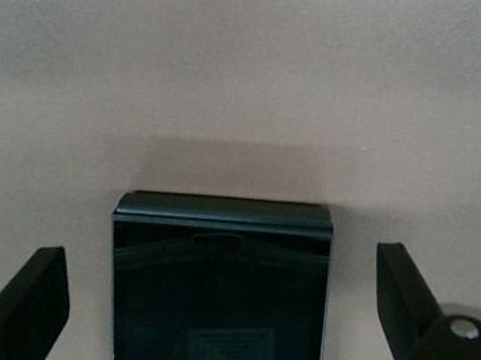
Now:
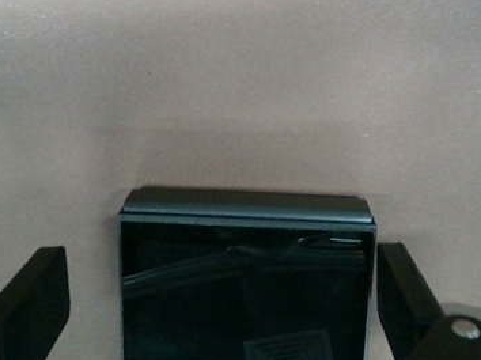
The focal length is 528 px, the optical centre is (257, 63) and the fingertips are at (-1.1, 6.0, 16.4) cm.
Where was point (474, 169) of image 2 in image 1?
[453, 192]
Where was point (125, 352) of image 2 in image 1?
[115, 334]
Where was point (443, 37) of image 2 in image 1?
[445, 74]
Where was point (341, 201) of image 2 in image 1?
[313, 210]
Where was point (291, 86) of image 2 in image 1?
[305, 95]
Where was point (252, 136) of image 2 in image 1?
[244, 149]
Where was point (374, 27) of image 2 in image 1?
[387, 56]
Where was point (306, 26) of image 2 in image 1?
[328, 45]
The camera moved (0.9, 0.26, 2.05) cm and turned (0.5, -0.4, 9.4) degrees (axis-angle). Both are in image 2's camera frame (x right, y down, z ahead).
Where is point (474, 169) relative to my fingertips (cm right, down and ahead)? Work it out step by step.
Match in image 1: (453, 192)
Lens distortion: small
With the camera's turn undone = (453, 192) rotated by (-0.5, 0.4, -9.4) degrees = (476, 163)
Parallax in y = 163 - 169 = -6 px, too small to triangulate
Depth by eye ≈ 15.4 cm
Right of the camera = (x - centre x) · depth / focal length = (474 - 257) · 15.4 / 528 = 6.3 cm
Down from the camera = (y - centre y) · depth / focal length = (169 - 63) · 15.4 / 528 = 3.1 cm
From the fingertips = (right, down, depth) - fingertips = (6.3, 3.1, 15.4) - (-1.1, 6.0, 16.4) = (7.4, -2.9, -1.0) cm
Between the fingers? no
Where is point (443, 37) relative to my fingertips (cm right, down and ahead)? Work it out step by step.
Match in image 1: (445, 74)
Lens distortion: small, but the point shifts too little to triangulate reliably
Depth by eye ≈ 14.8 cm
Right of the camera = (x - centre x) · depth / focal length = (443 - 257) · 14.8 / 528 = 5.2 cm
Down from the camera = (y - centre y) · depth / focal length = (37 - 63) · 14.8 / 528 = -0.7 cm
From the fingertips = (right, down, depth) - fingertips = (5.2, -0.7, 14.8) - (-1.1, 6.0, 16.4) = (6.3, -6.7, -1.6) cm
Between the fingers? no
